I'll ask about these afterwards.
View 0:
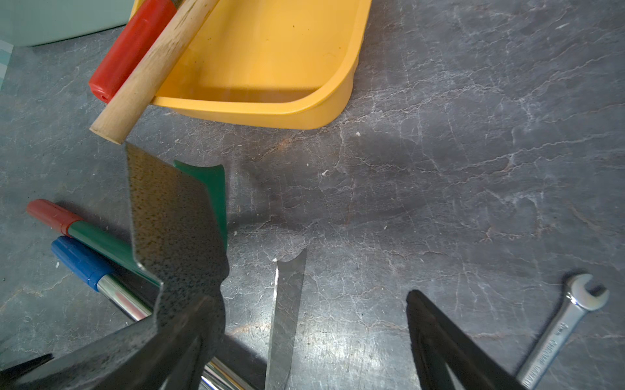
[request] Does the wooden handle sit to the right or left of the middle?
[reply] left
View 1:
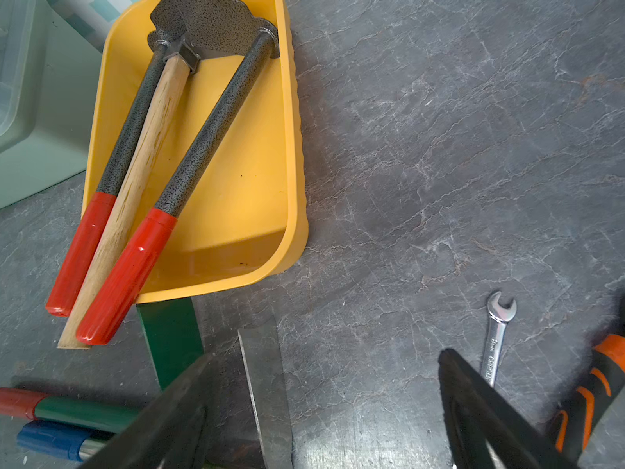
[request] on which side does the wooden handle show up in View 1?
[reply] left
